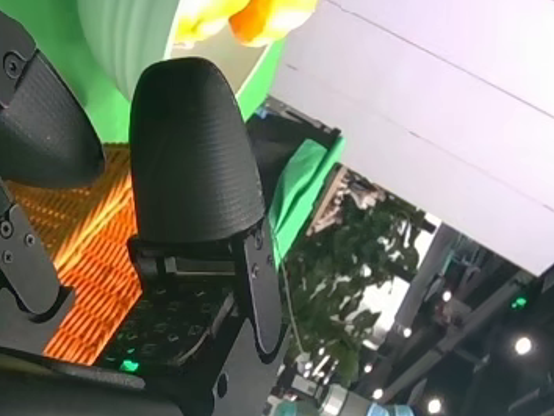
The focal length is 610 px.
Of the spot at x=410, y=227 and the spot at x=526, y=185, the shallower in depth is the spot at x=526, y=185.
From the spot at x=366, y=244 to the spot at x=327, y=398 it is 12 feet.
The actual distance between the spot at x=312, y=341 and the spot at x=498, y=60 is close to 8 feet.
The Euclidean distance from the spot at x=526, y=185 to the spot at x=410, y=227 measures 7 feet.
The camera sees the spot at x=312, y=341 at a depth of 14 feet.
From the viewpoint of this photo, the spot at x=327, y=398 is 4 feet away.
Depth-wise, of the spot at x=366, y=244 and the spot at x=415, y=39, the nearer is the spot at x=415, y=39.
